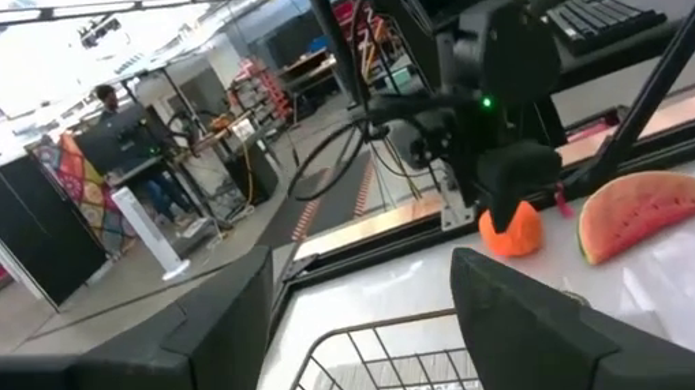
Operator: distance the surface at (200, 308) and the surface at (210, 48)
Robot: The distance is about 537.9 cm.
Operator: the surface at (501, 18) vs the surface at (210, 48), which is further away
Robot: The surface at (210, 48), by depth.
Operator: The surface at (200, 308) and the surface at (448, 38): which is further from the camera?
Robot: The surface at (448, 38) is the farther one.
Operator: At what distance from the camera does the surface at (582, 315) appear?
Robot: It's about 7.2 cm away.
Operator: Check: the surface at (606, 216) nearer than 64 cm to camera? Reply YES or NO.
Robot: YES
Operator: distance from camera to the surface at (112, 239)?
Robot: That's 448.2 cm.
